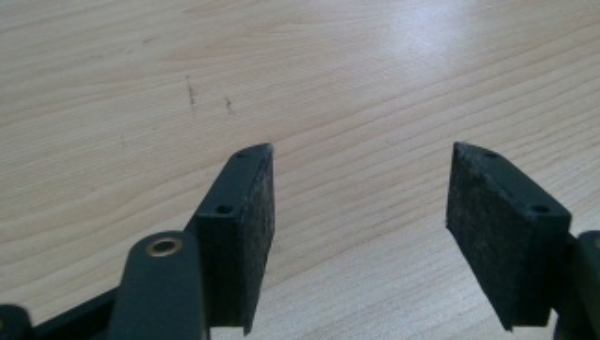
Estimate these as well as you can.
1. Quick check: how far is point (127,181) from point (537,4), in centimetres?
29cm
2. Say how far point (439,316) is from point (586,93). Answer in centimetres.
16cm
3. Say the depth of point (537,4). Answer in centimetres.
27cm
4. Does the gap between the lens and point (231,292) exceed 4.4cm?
Yes
